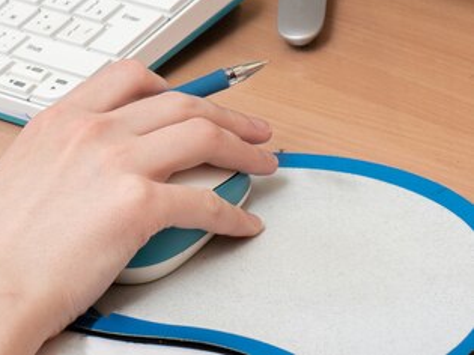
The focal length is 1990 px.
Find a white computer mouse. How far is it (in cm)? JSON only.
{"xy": [184, 238], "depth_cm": 71.0}
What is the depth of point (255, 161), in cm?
72.9
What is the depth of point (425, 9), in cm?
84.6
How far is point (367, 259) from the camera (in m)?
0.701
